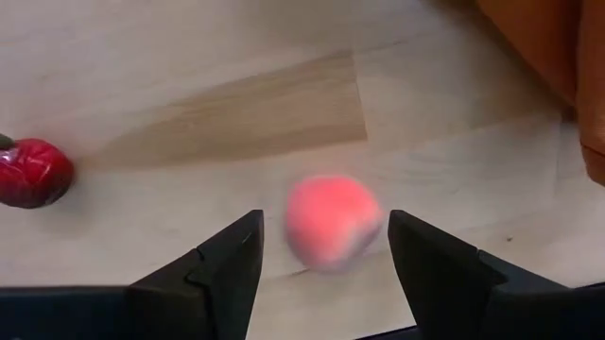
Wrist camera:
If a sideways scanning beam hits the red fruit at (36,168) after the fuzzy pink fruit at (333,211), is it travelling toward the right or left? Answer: left
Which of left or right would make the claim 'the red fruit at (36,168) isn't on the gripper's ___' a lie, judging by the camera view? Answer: left
